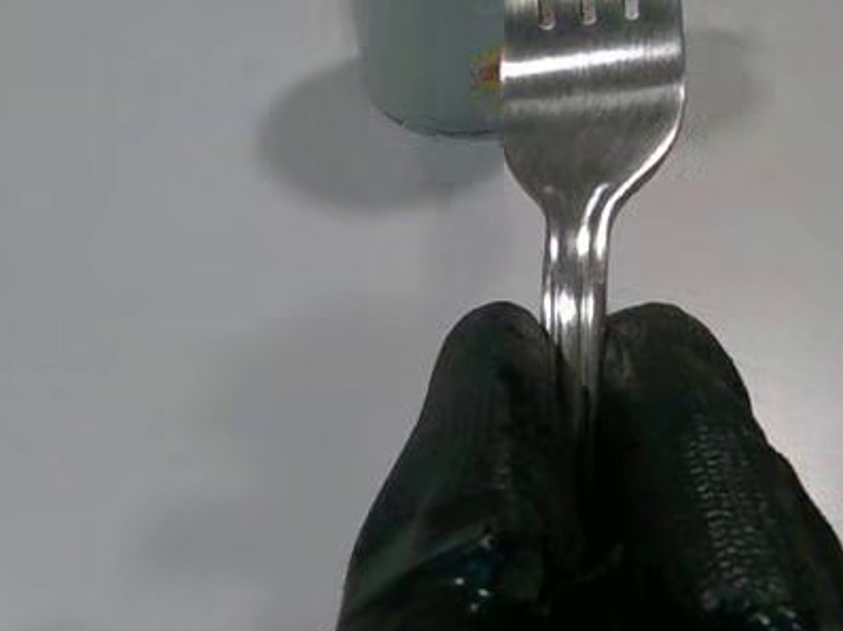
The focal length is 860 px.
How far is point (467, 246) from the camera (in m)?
0.262
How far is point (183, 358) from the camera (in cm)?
23.0
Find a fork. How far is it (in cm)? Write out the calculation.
Pixel: (592, 62)
Opposite edges: (505, 150), (670, 146)
Apparent size = √((670 − 505)² + (150 − 146)²) = 165 px
Actual size ≈ 2.2 cm
Distance = focal length × actual size / apparent size = 860 × 2.2 / 165 = 11.5 cm
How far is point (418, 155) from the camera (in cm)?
29.0
